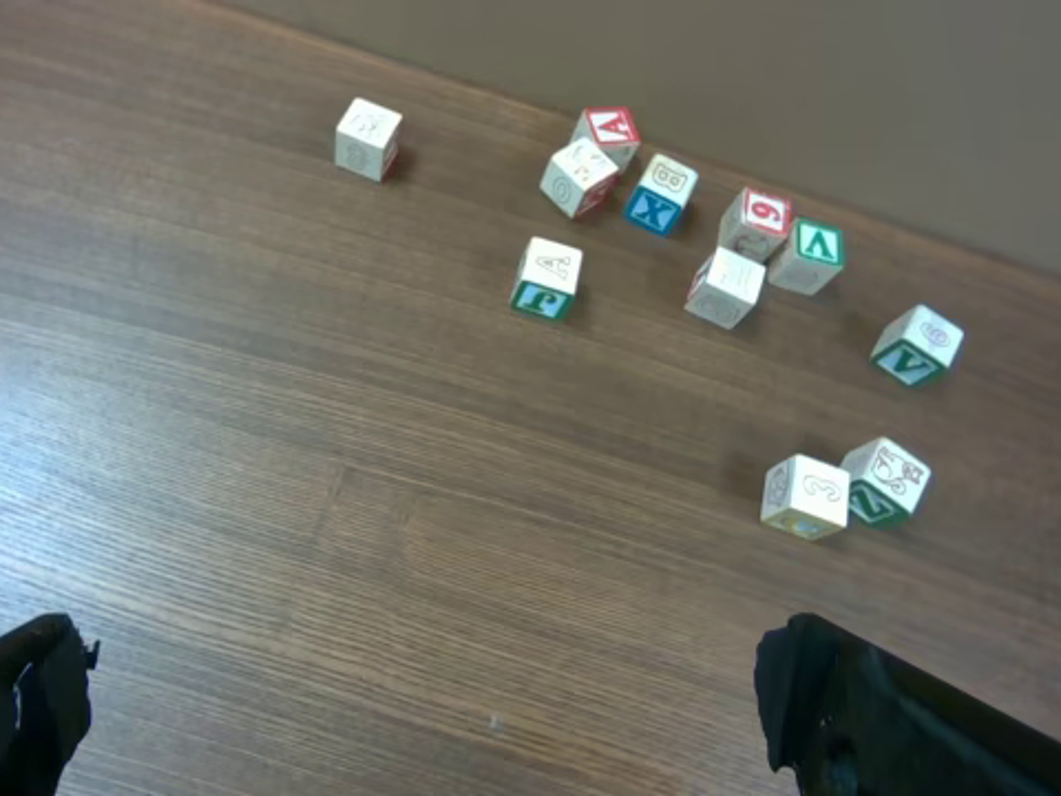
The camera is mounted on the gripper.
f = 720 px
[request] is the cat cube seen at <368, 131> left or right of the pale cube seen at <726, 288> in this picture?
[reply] Left
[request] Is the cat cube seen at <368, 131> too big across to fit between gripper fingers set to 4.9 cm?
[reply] No
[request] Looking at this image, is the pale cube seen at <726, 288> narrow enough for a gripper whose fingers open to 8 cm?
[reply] Yes
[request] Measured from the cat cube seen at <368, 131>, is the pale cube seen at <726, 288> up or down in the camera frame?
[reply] Down
